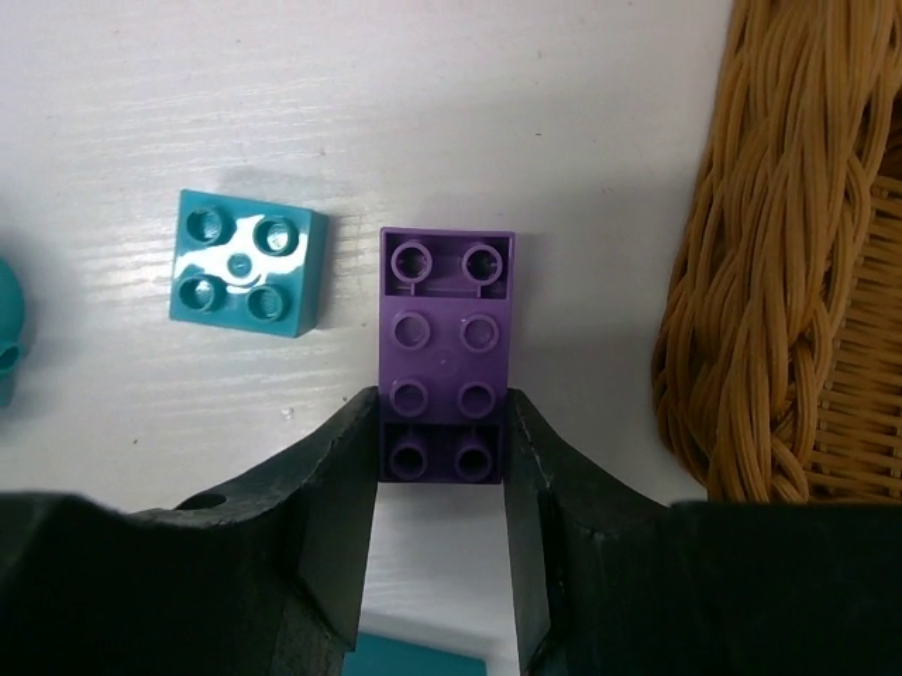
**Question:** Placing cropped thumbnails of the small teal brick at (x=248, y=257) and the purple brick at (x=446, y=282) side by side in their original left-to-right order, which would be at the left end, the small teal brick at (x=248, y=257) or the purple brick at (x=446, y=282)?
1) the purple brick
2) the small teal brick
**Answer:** 2

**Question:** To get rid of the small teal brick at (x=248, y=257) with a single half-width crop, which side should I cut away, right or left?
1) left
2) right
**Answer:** 1

